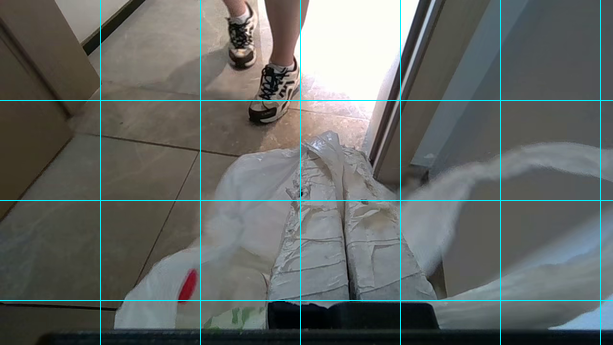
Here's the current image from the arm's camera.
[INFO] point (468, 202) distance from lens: 63 centimetres.
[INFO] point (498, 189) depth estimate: 54 centimetres.
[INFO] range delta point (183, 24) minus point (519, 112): 90 centimetres.
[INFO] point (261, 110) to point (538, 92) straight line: 75 centimetres.
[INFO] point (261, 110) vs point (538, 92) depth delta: 55 centimetres.
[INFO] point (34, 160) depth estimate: 85 centimetres.
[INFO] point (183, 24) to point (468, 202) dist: 139 centimetres.
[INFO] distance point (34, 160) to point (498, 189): 113 centimetres.
